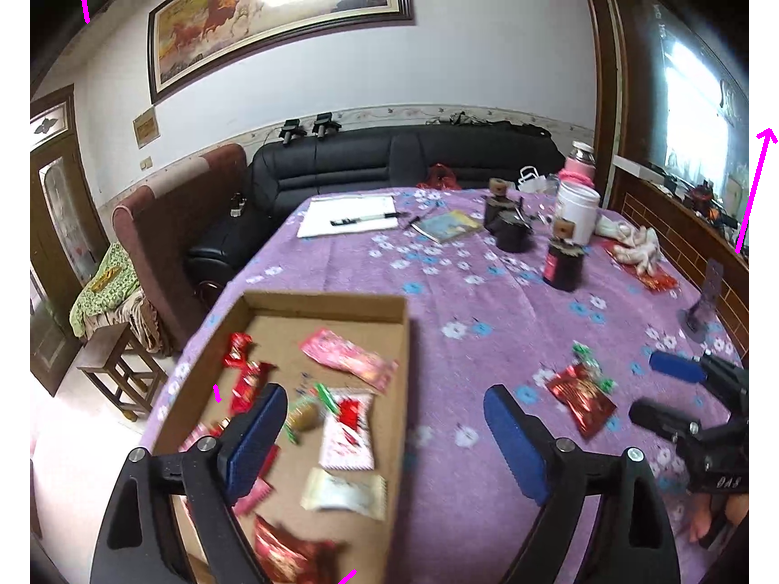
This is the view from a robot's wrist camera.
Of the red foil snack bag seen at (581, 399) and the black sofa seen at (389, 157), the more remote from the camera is the black sofa.
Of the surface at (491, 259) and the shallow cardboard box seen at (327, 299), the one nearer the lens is the shallow cardboard box seen at (327, 299).
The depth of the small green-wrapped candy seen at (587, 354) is two hundred thirty-three millimetres.
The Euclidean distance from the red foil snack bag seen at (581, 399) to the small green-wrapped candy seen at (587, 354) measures sixty-three millimetres.
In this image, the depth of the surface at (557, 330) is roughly two hundred seventy-nine millimetres.
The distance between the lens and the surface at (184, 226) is one thousand twenty-six millimetres.
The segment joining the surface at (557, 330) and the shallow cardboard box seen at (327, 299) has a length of two hundred sixty-nine millimetres.
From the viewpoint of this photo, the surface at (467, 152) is one thousand two hundred thirty-six millimetres away.
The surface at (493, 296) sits three hundred twenty-seven millimetres from the camera.
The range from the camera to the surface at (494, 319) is three hundred millimetres.
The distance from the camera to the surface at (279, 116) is one thousand three hundred millimetres.
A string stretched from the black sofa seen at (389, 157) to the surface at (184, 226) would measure one thousand eighty-two millimetres.
